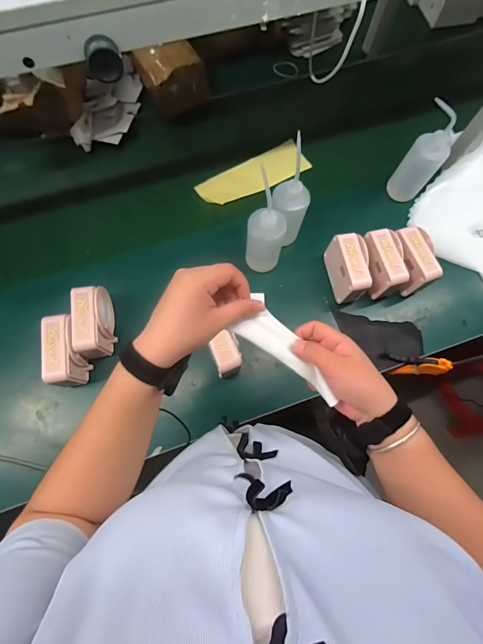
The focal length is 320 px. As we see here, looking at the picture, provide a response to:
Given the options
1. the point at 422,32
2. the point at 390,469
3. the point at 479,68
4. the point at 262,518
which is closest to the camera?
the point at 262,518

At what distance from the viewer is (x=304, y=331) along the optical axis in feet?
1.290

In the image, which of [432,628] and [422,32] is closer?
[432,628]

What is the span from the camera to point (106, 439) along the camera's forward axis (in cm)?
33.1

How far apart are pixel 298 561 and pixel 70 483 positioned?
24.1cm

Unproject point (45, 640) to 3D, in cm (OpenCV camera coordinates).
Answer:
(-10.8, 17.6, 17.6)

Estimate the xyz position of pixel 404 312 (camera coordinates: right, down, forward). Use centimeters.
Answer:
(36.4, -2.2, 71.4)

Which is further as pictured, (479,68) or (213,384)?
(479,68)

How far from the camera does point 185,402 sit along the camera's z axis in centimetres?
65.2

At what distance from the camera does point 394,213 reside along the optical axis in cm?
77.6

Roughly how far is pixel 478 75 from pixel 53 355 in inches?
48.74

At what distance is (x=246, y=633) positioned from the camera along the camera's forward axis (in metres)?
0.177

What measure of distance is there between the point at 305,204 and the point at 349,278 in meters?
0.170

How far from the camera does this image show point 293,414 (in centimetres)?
61.1

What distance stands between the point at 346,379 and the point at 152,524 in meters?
0.234

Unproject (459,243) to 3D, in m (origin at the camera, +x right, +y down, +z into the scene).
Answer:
(0.527, -0.189, 0.771)

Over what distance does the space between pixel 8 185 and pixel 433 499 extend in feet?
3.664

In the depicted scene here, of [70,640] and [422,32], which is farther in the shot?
[422,32]

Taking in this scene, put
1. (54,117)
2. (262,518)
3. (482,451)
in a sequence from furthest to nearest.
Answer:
(482,451), (54,117), (262,518)

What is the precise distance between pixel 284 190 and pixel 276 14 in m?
0.255

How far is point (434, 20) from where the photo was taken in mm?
938

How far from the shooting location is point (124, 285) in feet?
2.308

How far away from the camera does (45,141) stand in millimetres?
802
